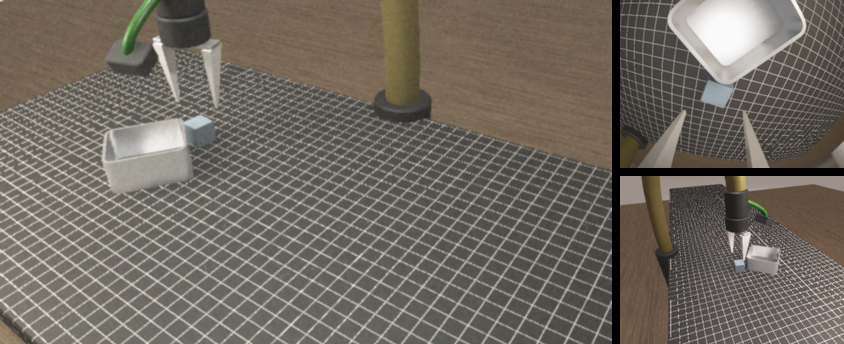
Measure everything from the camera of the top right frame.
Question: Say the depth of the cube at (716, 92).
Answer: Approx. 143 millimetres

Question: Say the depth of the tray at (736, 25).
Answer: Approx. 133 millimetres

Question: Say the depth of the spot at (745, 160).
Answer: Approx. 302 millimetres

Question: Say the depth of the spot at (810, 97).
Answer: Approx. 199 millimetres

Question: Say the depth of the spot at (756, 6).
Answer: Approx. 122 millimetres

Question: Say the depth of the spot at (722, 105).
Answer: Approx. 153 millimetres

